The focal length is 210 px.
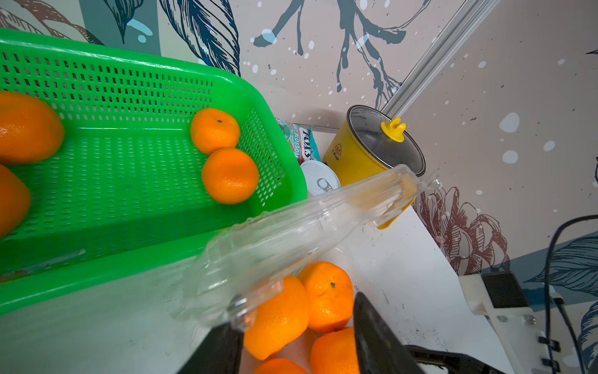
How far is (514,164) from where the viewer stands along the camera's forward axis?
0.40 metres

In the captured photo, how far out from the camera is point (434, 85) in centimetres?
53.2

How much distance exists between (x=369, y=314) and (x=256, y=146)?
0.942 ft

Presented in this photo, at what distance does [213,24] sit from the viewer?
13.21 inches

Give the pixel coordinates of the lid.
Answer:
(291, 232)

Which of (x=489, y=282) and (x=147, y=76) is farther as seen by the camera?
(x=147, y=76)

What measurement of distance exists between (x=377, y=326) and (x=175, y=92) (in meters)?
0.36

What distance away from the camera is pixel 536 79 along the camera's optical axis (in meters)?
0.37

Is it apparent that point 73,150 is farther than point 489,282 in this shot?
Yes

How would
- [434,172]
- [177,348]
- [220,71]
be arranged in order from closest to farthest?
[177,348] → [220,71] → [434,172]

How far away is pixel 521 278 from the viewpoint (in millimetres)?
405

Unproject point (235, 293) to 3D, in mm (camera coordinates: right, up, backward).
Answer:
(-29, -49, -100)

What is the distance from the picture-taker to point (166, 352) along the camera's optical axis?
0.653 ft

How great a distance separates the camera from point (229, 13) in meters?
0.33

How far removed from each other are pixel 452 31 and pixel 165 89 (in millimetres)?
605

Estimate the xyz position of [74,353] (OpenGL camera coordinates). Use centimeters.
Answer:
(-18.8, -13.4, -17.6)

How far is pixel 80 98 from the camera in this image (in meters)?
0.27

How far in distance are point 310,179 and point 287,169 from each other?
0.07 m
